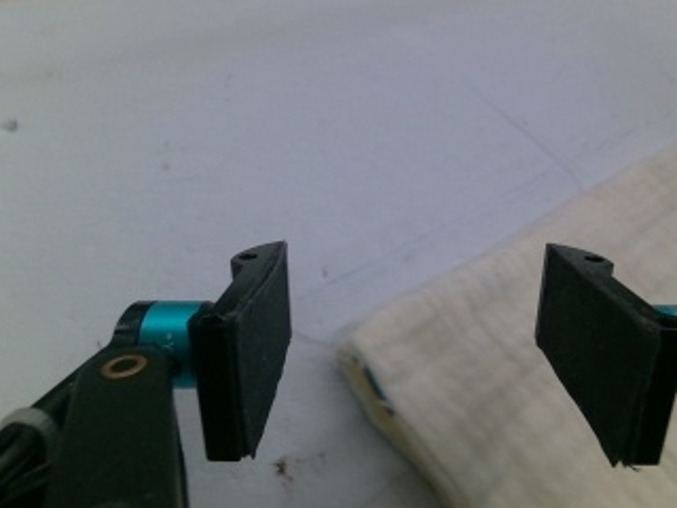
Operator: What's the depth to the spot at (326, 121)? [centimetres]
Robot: Approx. 19.6 centimetres.
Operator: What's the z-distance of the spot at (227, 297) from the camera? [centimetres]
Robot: Approx. 7.8 centimetres.
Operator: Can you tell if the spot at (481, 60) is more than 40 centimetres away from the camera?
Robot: No.
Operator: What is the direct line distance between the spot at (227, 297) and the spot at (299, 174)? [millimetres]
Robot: Approx. 104 millimetres.
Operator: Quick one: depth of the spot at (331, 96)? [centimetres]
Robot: Approx. 20.8 centimetres.
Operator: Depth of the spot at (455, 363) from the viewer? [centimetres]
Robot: Approx. 12.8 centimetres.
